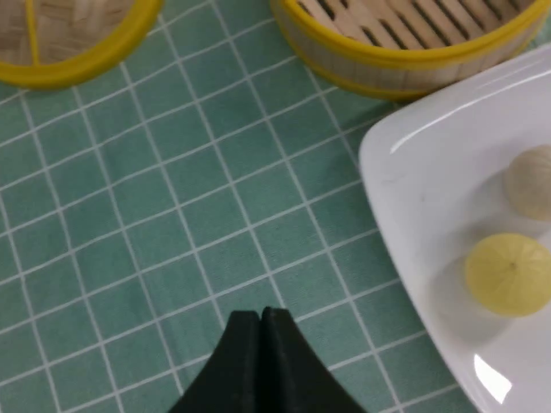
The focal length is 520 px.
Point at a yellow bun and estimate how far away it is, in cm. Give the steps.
Pixel: (512, 275)
Endpoints: (486, 308), (536, 241)
Apparent span = √((536 − 486)² + (308 − 241)²) = 84 px
Physical span ≈ 5.3 cm
Distance = focal length × physical span ÷ apparent span = 520 × 5.3 ÷ 84 = 32.8 cm
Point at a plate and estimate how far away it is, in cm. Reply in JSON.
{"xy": [417, 172], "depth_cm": 38.4}
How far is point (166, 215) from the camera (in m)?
0.423
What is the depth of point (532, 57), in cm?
37.3
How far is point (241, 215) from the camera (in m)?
0.412
